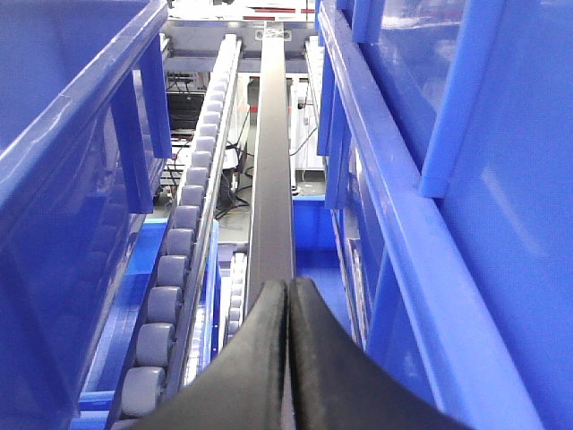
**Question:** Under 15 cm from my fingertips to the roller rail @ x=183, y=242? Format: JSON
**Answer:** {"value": false}

